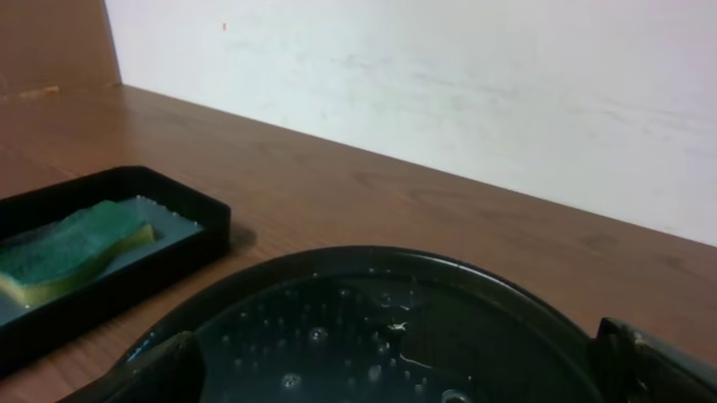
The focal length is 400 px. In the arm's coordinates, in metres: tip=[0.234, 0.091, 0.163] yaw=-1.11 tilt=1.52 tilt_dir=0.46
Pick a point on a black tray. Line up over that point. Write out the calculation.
Black tray: pixel (49, 323)
Spot straight below the gripper: below the image
Offset right in the image ≈ -0.222 m
Offset up in the image ≈ 0.136 m
Image right, in the arm's axes = (cos(yaw), sin(yaw)) = (cos(-1.11), sin(-1.11)) = (0.445, -0.896)
Image up, in the arm's axes = (-sin(yaw), cos(yaw)) = (0.896, 0.445)
Move = offset right × image right + offset up × image up = -0.222 × (0.445, -0.896) + 0.136 × (0.896, 0.445) = (0.023, 0.259) m
Goal = tip + move = (0.234, 0.091) + (0.023, 0.259) = (0.257, 0.350) m
Distance to move = √(0.023² + 0.259²) = 0.260 m
Lined up already (within 0.02 m)? 0.260 ≥ 0.02, so no
